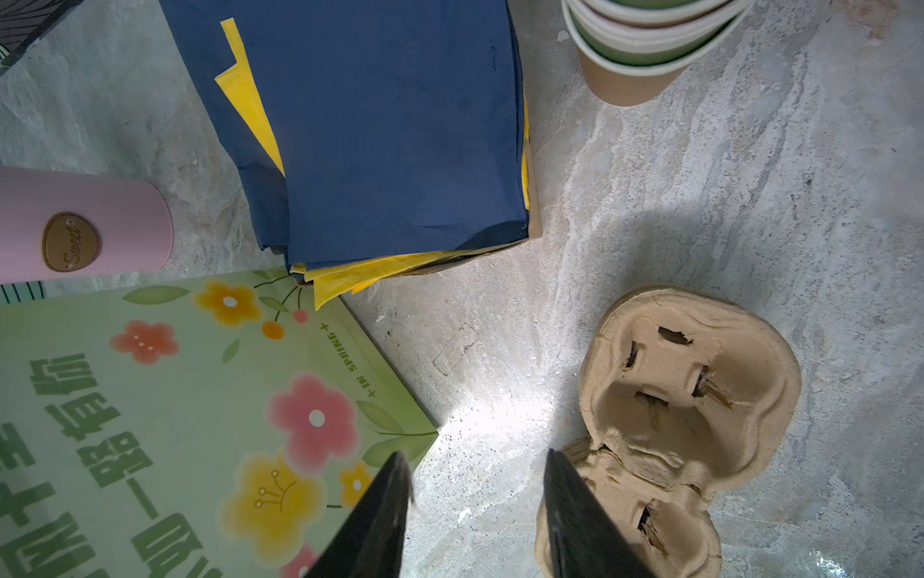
If a pan meant to centre the brown pulp cup carrier went the wrong way, which edge of the view would the brown pulp cup carrier drift toward, left or right? right
Imagine wiping the image blank with a sideways stroke beginning at the left border. Does the brown pulp cup carrier vanish ahead of the centre point? no
Is the bag at <150, 399> most distant from the right or left edge of the photo? right
